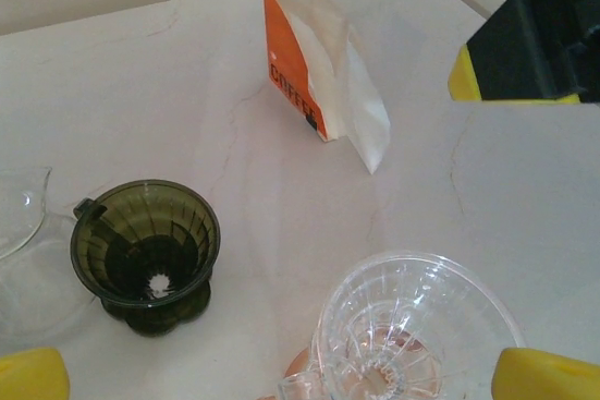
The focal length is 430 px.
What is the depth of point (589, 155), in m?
0.535
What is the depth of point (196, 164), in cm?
45.8
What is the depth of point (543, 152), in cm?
52.9
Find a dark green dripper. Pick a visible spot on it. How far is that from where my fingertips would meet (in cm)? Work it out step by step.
Where the fingertips would meet: pixel (281, 370), depth: about 9.4 cm
Dark green dripper: pixel (148, 250), depth: about 37.1 cm
Forward = object depth - fingertip depth = 37.1 - 9.4 = 27.7 cm
Right of the fingertips: about -11.0 cm
Down from the fingertips: about -0.1 cm
Distance = sqrt(forward^2 + right^2 + down^2) = sqrt(27.7^2 + (-11.0)^2 + (-0.1)^2) = 29.8 cm
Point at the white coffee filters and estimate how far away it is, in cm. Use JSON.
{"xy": [344, 86], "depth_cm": 42.9}
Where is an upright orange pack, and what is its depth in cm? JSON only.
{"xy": [290, 53], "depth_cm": 45.9}
